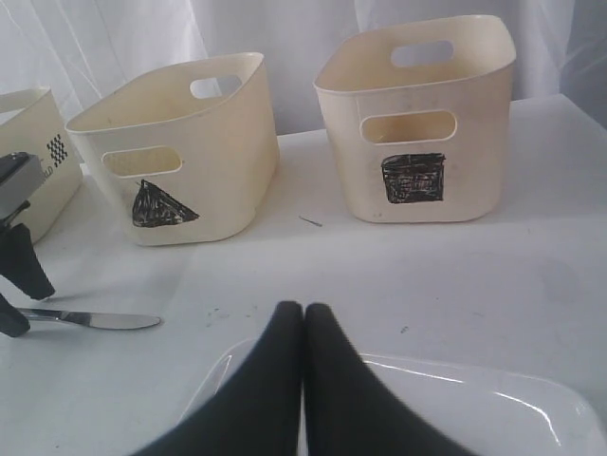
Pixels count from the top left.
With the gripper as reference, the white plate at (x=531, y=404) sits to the right.
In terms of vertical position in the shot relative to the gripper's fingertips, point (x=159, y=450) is further down.
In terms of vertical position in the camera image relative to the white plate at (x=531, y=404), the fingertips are further up.
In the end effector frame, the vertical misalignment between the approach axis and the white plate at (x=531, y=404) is 15 cm down.
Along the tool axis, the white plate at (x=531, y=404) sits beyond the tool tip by 14 cm.
